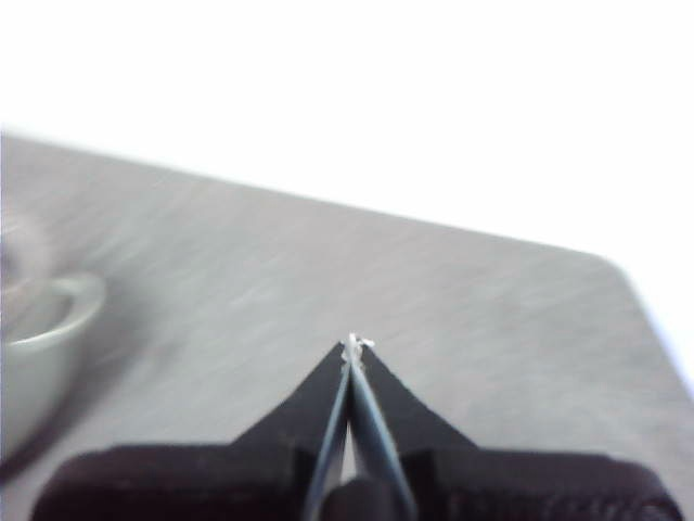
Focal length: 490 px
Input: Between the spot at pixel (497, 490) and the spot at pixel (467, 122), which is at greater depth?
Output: spot at pixel (467, 122)
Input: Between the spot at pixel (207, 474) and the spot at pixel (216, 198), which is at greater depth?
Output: spot at pixel (216, 198)
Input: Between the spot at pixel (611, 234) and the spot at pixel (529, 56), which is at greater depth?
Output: spot at pixel (611, 234)
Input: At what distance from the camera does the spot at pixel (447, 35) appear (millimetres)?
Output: 634
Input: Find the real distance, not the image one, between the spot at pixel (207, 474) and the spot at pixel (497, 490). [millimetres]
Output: 31
